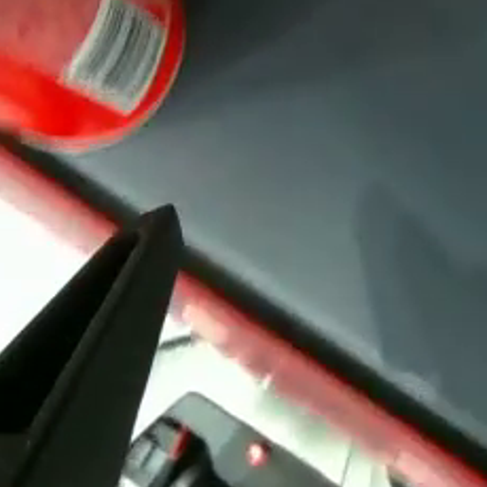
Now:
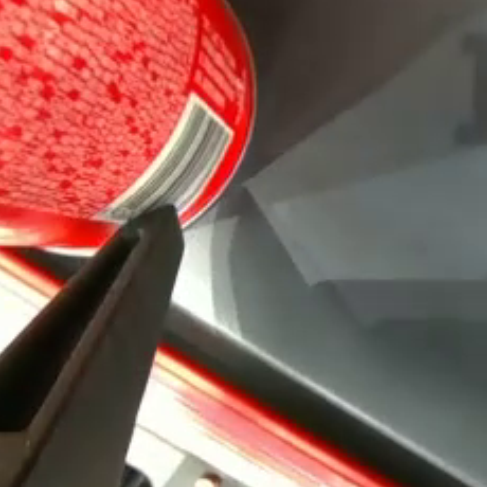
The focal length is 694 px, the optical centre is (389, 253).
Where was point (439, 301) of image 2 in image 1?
[259, 168]
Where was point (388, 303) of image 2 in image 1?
[223, 170]
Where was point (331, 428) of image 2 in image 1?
[186, 265]
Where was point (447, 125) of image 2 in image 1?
[270, 41]
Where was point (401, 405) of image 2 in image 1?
[232, 246]
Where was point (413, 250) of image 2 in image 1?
[242, 131]
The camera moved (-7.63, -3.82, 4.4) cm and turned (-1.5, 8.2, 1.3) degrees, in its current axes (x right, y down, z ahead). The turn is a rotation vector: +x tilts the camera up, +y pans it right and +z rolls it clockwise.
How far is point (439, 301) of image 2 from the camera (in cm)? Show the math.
In image 1: (259, 168)
Lens distortion: small
Corrected for the turn = (259, 168) rotated by (1.5, -8.2, -1.3) degrees = (150, 150)
Shift in x = 150 - 439 = -289 px
Pixels from centre = 150 - 389 = -239 px
Depth = (focal length · move right - pixels from centre · move ahead) / shift = (694 · (-7.63) - (-239) · 4.4) / (-289) = (-5295.22 - (-1051.6)) / (-289) = -4243.62 / (-289) = 14.7 cm
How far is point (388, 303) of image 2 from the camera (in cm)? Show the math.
In image 1: (223, 170)
Lens distortion: small
Corrected for the turn = (223, 170) rotated by (1.5, -8.2, -1.3) degrees = (111, 152)
Shift in x = 111 - 388 = -277 px
Pixels from centre = 111 - 389 = -278 px
Depth = (focal length · move right - pixels from centre · move ahead) / shift = (694 · (-7.63) - (-278) · 4.4) / (-277) = (-5295.22 - (-1223.2)) / (-277) = -4072.02 / (-277) = 14.7 cm
